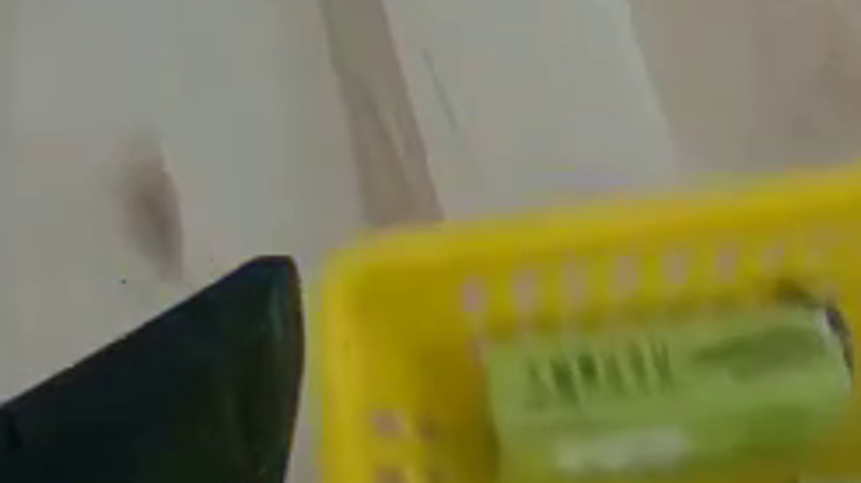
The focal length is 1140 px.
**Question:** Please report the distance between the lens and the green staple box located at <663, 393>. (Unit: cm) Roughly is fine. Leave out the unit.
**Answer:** 16

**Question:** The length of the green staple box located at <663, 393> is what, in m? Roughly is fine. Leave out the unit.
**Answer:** 0.05

